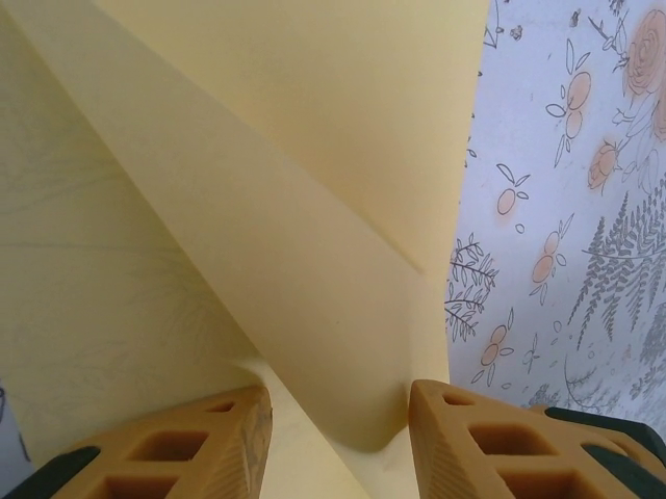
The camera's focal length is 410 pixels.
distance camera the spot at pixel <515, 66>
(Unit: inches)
4.1 inches
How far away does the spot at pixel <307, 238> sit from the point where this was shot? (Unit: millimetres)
77 millimetres
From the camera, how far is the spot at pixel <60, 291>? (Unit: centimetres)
6.2 centimetres
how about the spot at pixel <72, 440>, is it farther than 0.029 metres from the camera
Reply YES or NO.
YES
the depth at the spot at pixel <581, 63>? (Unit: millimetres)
121 millimetres
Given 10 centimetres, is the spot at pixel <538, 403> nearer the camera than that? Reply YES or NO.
NO
